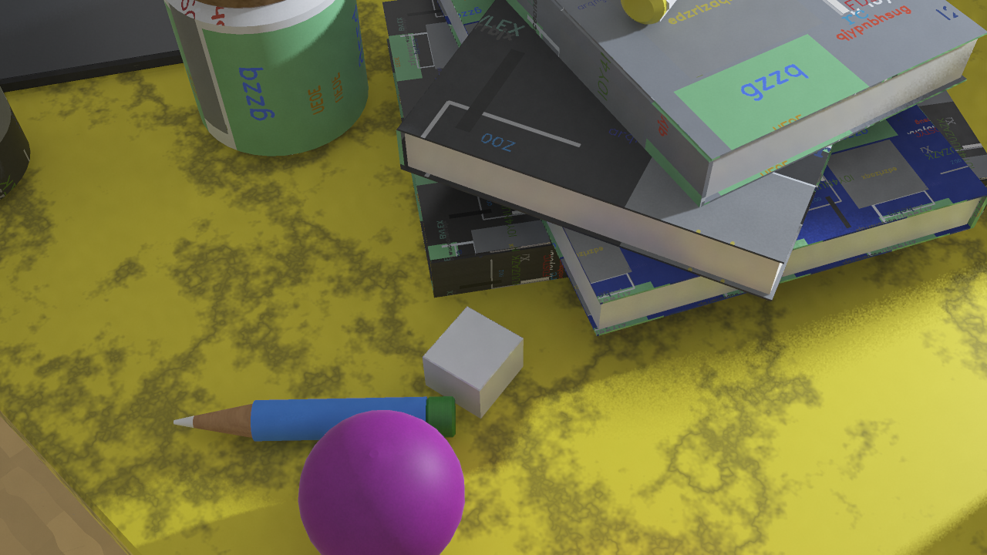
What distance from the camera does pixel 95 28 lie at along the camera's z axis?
1.797 ft

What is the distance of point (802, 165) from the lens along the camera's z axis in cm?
39.9

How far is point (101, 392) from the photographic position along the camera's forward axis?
42.3 cm

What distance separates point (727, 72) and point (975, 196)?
11.5 centimetres

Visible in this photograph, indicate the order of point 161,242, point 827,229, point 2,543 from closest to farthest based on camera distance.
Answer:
point 827,229 → point 161,242 → point 2,543

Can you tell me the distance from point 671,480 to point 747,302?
0.300ft

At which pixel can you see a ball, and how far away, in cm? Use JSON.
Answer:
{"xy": [382, 487], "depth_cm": 33.7}

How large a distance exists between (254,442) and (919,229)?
0.277m

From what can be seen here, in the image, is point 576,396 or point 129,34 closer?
point 576,396

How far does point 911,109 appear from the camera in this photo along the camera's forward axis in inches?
17.71

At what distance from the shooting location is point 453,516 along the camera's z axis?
13.83 inches

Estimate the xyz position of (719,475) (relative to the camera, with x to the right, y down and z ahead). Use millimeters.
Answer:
(85, 74, 398)

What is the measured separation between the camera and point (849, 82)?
1.281 ft

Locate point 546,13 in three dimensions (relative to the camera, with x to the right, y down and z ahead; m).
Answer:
(0.021, -0.107, 0.432)

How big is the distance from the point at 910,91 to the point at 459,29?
206 millimetres

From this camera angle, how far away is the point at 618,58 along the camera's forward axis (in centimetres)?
40.0

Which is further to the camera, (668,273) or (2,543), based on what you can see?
(2,543)

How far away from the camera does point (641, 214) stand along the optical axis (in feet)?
1.267
